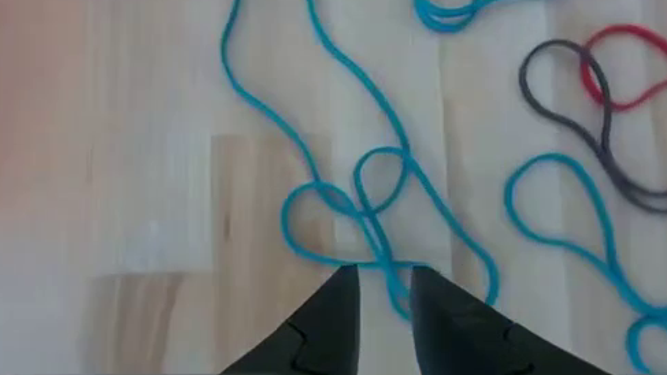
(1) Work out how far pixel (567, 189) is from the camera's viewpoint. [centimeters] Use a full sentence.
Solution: Along the camera's viewing axis, pixel (567, 189) is 17.2 centimeters out.
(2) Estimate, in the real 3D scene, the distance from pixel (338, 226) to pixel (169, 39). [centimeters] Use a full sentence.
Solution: Taking depth into account, pixel (338, 226) and pixel (169, 39) are 9.2 centimeters apart.
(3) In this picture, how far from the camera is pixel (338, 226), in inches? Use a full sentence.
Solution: Pixel (338, 226) appears at a camera distance of 6.4 inches.
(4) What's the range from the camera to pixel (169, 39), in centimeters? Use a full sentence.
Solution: The estimated depth of pixel (169, 39) from the camera is 16.4 centimeters.
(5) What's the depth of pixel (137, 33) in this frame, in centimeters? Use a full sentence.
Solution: In camera coordinates, pixel (137, 33) has a depth of 16.3 centimeters.
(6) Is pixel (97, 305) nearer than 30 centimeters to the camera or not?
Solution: yes
